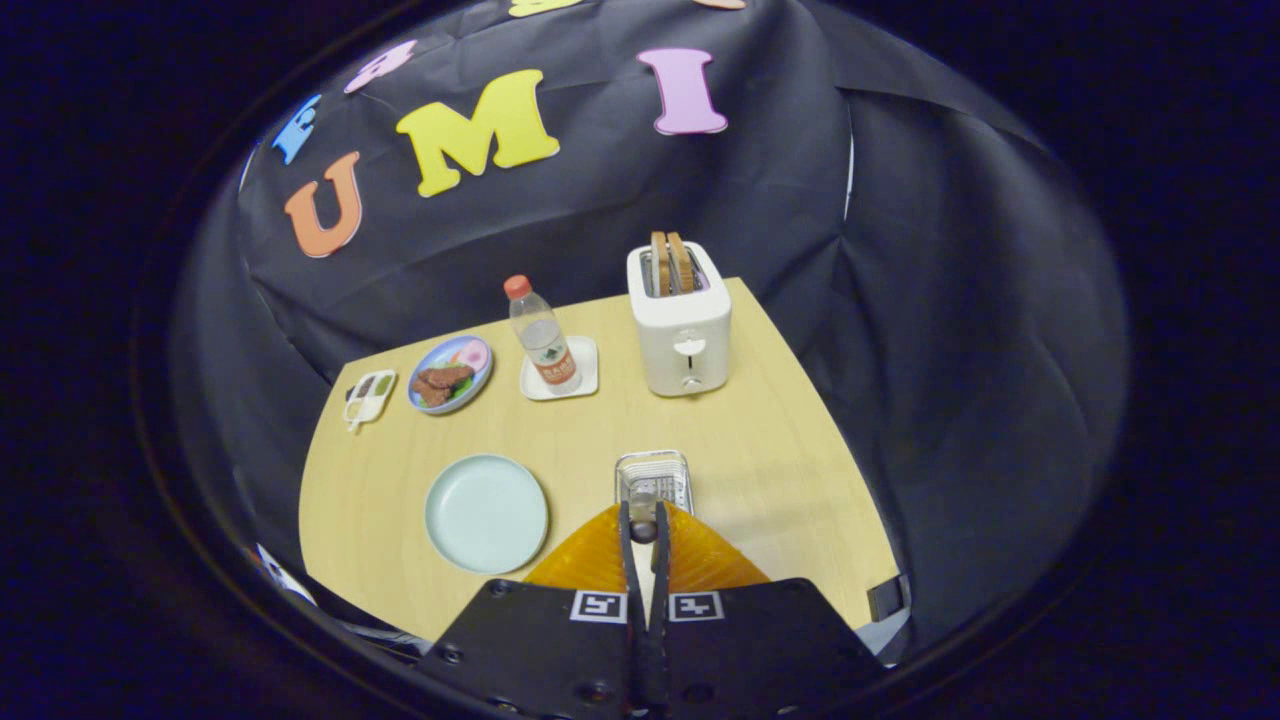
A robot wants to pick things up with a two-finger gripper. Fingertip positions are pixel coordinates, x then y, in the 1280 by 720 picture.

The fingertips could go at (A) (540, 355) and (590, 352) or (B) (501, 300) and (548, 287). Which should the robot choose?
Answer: B

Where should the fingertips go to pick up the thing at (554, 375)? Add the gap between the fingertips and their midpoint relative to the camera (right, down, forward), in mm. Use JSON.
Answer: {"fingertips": [[498, 312], [535, 283]], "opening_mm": 72, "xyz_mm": [-169, -102, 381]}

